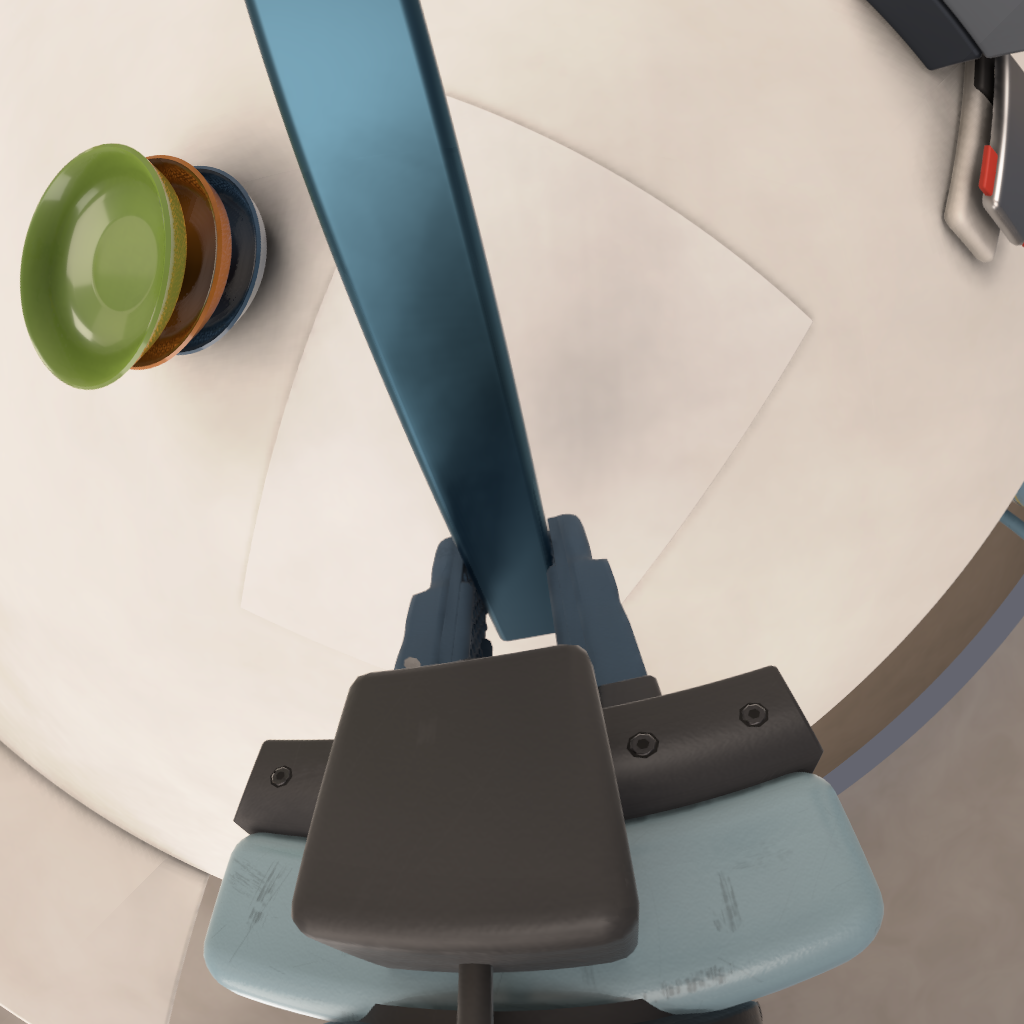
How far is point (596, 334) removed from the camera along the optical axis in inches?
7.94

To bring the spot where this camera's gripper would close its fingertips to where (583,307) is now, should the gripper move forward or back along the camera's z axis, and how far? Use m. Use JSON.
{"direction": "forward", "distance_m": 0.038}

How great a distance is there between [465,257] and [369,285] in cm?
1.7

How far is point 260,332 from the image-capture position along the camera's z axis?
197 mm

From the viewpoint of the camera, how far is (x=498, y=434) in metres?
0.100

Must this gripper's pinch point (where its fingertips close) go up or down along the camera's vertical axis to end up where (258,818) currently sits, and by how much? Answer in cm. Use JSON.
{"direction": "down", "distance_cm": 3.4}

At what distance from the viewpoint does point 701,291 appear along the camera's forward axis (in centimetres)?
19.1

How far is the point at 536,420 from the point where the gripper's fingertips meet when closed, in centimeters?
8.8

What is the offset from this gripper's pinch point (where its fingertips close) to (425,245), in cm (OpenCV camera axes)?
(-1.6, -6.1, -8.9)

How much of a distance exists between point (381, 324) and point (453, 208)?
0.025m

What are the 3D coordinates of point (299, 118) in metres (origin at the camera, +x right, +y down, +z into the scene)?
(-0.033, -0.061, 0.048)

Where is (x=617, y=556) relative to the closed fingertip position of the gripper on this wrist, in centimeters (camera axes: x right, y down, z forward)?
(5.9, 0.9, 10.1)

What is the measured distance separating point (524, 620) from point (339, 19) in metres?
0.167

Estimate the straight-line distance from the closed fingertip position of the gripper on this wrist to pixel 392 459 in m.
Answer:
0.103

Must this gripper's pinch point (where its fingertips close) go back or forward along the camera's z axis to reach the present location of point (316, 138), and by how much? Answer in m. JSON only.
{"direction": "back", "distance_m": 0.106}

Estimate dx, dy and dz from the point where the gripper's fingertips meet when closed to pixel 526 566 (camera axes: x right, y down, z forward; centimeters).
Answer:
(0.3, 0.0, -2.2)

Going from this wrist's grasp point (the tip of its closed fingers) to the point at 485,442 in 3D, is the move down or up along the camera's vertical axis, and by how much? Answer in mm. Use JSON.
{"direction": "up", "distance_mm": 32}

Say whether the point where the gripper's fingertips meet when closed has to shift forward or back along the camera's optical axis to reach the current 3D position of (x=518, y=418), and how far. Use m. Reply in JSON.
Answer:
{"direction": "back", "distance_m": 0.059}

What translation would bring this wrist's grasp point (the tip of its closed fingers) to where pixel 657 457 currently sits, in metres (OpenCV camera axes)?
(0.074, -0.044, 0.073)

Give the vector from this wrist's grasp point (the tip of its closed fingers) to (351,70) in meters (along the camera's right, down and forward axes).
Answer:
(-0.025, -0.082, -0.113)
